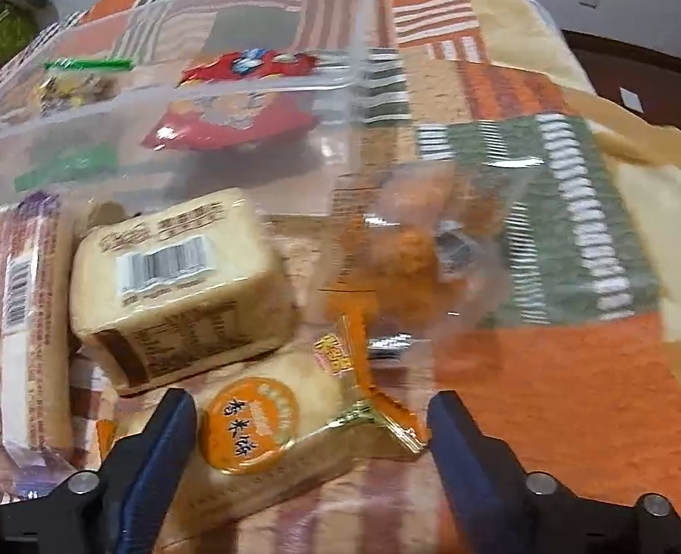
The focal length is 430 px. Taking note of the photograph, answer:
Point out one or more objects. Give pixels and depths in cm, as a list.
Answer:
- long wafer pack [29, 320]: 12.7 cm
- orange-labelled rice cracker pack [281, 445]: 10.4 cm
- barcode [165, 264]: 13.8 cm

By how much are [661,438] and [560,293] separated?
7.2 cm

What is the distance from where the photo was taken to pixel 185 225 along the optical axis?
0.500ft

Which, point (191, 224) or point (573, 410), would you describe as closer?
point (573, 410)

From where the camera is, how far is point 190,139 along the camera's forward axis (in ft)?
0.52

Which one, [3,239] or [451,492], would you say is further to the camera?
[3,239]

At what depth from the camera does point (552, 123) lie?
0.673 ft

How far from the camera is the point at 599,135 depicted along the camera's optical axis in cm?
19.9

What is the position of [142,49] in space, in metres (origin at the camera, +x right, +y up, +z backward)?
(-0.144, 0.173, -0.262)

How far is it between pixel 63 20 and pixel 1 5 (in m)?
0.77

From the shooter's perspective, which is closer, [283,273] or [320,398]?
[320,398]

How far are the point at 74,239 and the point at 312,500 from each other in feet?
0.46

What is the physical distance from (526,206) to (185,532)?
0.19 meters

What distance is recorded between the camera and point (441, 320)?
0.441ft

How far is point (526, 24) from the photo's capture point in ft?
1.31

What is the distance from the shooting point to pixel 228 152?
16.5cm

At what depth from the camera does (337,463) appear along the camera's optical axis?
0.11 metres

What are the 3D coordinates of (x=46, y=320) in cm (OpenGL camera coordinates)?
(-10.9, -1.5, -13.1)
